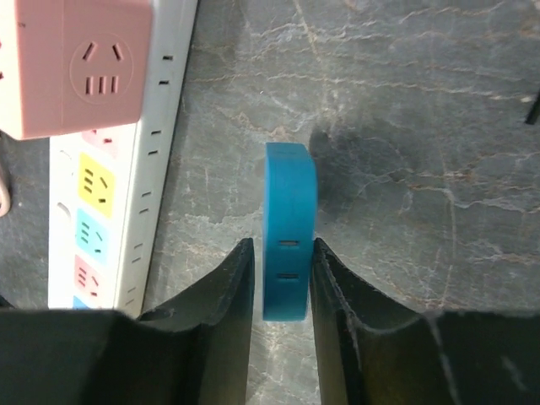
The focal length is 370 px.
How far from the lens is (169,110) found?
208mm

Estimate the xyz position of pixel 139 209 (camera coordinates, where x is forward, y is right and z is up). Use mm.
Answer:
(230, -81, -5)

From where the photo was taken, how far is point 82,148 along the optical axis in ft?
0.745

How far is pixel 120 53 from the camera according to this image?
0.534ft

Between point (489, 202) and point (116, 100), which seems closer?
point (489, 202)

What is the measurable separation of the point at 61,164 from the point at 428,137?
225 mm

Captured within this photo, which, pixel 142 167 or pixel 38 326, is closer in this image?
pixel 38 326

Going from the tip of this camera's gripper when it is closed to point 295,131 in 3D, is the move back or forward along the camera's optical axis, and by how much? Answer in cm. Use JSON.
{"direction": "forward", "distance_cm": 3.1}

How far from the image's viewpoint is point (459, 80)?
137 millimetres

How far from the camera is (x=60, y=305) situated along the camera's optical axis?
0.310 meters

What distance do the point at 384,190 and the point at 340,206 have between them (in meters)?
0.024

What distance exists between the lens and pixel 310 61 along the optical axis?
0.545ft

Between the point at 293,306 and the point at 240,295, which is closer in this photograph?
the point at 240,295

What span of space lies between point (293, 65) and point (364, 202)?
0.073m

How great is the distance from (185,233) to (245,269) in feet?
0.466

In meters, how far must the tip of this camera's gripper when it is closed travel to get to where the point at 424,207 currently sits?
0.066

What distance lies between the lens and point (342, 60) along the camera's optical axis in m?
0.159

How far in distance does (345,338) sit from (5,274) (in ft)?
1.624

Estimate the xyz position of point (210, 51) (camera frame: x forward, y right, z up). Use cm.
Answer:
(19.3, -3.1, 7.9)

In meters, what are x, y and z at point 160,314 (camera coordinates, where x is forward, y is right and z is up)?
(0.077, -0.023, -0.023)

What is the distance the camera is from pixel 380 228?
0.564 ft

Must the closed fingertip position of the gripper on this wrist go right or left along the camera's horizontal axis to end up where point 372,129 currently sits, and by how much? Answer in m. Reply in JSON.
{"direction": "right", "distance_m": 0.041}

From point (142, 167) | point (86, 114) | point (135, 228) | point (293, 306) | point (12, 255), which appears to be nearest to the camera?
point (293, 306)

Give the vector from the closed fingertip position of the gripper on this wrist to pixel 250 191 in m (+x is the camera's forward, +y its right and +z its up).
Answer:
(0.057, -0.016, 0.023)

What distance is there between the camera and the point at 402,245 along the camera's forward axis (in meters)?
0.168

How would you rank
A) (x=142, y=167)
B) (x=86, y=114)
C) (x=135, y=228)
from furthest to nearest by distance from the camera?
(x=135, y=228) → (x=142, y=167) → (x=86, y=114)

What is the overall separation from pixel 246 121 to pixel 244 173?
0.096 feet
